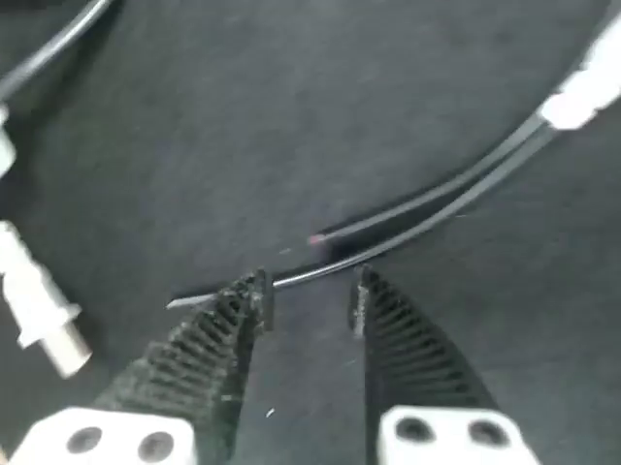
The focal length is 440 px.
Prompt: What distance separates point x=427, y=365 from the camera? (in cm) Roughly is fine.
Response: ~9 cm

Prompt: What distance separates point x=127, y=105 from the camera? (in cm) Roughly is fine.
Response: ~13 cm

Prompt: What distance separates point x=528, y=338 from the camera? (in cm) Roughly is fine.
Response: ~15 cm

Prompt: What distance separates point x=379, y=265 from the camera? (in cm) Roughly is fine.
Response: ~15 cm

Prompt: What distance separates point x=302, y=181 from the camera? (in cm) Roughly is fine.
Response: ~14 cm

